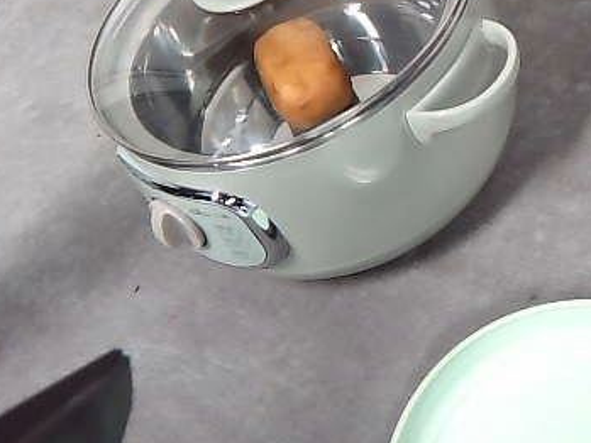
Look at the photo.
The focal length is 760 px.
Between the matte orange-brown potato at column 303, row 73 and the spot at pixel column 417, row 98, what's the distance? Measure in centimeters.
Just about 10.8 cm.

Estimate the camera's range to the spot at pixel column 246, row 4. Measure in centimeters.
Looks like 41.4 cm.

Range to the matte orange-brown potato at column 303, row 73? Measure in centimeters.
I'd say 46.7 cm.

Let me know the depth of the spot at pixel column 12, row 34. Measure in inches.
Maybe 32.4 in.

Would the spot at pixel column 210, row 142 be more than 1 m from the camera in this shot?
No

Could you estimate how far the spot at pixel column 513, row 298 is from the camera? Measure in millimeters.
The spot at pixel column 513, row 298 sits about 434 mm away.

